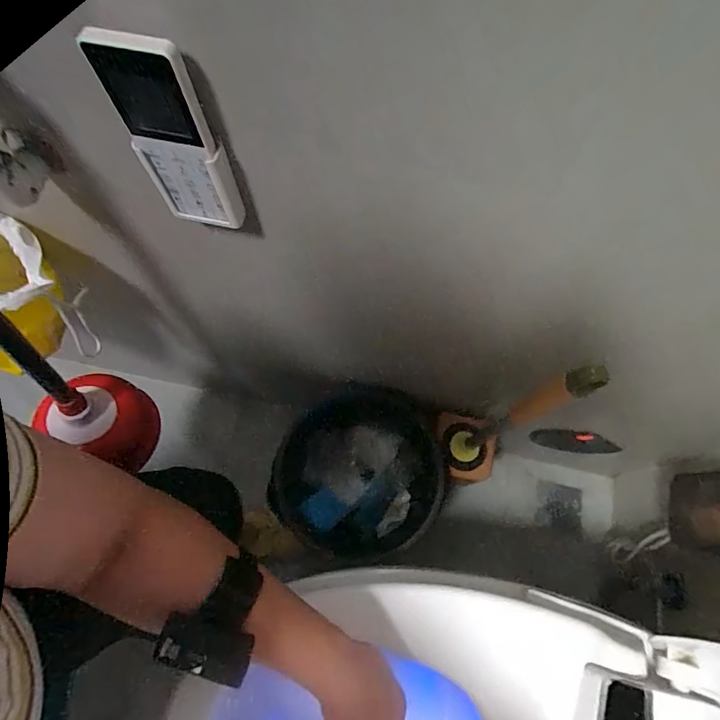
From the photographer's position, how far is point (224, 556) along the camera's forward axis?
16.14 inches

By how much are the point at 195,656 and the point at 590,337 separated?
561 millimetres

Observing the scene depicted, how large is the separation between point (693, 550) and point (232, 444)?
0.88m

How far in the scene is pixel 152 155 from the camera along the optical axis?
1.056 feet

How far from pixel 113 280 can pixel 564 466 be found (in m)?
0.90

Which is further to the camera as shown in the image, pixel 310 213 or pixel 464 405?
pixel 464 405

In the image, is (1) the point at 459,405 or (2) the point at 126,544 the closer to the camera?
(2) the point at 126,544

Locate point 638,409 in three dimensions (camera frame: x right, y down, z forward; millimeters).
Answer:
(411, 73, 682)

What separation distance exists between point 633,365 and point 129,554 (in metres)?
0.62

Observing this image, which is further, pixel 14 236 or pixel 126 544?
pixel 14 236

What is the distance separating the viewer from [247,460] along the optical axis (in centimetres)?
107.3

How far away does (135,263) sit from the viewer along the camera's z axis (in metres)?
0.52

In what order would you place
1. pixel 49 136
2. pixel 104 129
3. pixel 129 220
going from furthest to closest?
pixel 129 220 > pixel 49 136 > pixel 104 129

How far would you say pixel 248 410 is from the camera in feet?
3.46

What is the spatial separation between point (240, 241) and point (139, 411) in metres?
0.32

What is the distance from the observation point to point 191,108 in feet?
0.91

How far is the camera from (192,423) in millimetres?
1072

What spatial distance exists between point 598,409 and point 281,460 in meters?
0.52

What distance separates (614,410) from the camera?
2.271 ft

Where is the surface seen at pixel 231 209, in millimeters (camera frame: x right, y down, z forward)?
(-101, -119, 365)

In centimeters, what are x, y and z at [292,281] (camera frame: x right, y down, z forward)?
(-8.1, -9.3, 55.2)

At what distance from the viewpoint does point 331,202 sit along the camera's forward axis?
422mm

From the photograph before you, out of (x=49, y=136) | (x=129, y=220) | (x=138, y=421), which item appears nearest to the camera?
(x=49, y=136)
